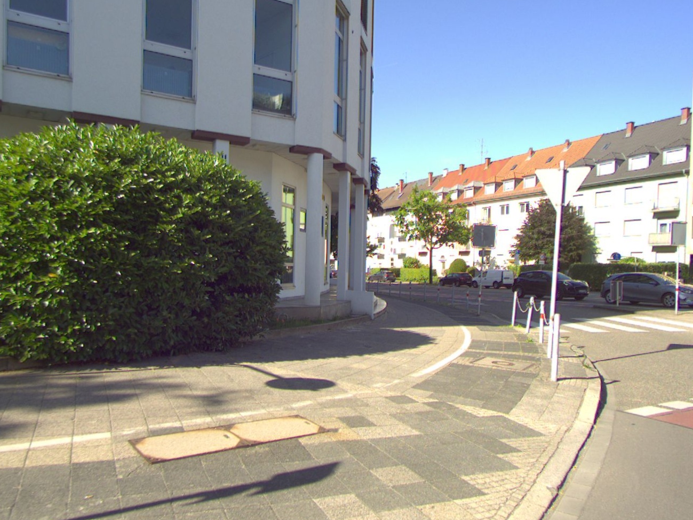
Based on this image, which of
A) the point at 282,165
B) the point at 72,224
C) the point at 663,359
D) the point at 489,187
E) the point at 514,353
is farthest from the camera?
the point at 489,187

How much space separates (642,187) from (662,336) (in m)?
45.7

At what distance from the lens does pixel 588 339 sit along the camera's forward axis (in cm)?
1264

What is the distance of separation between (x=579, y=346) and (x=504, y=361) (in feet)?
11.9

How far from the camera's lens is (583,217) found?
58.5m

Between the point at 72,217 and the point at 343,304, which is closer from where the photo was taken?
the point at 72,217

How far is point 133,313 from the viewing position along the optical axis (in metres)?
6.74

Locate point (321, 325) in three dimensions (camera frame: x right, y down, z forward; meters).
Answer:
(-0.57, 1.38, 11.52)

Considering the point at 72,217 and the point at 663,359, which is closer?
the point at 72,217

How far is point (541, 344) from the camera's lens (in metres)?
10.5

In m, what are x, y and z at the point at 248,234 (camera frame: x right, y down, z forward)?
(-1.54, -0.39, 8.16)

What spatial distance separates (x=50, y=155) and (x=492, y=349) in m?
7.68

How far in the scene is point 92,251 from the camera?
6.29m

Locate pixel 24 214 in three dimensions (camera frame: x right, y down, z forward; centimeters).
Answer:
(-392, -54, 608)

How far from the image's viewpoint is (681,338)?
42.6 feet

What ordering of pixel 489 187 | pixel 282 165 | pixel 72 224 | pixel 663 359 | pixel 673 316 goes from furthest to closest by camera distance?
pixel 489 187 → pixel 673 316 → pixel 282 165 → pixel 663 359 → pixel 72 224

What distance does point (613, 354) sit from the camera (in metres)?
10.4

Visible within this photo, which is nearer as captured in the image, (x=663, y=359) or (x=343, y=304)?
(x=663, y=359)

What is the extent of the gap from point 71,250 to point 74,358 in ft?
4.33

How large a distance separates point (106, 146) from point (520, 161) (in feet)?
232

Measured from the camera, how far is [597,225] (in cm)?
5698

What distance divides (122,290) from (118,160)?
69.8 inches

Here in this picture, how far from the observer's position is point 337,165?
14349 mm
